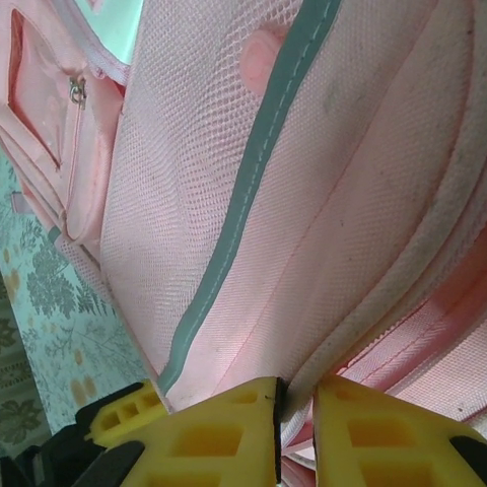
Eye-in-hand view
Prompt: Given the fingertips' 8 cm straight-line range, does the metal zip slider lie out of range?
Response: yes

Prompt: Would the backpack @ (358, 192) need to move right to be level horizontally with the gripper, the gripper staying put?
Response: no

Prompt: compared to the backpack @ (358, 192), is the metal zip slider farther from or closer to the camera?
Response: farther

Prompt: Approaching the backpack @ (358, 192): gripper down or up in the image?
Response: up

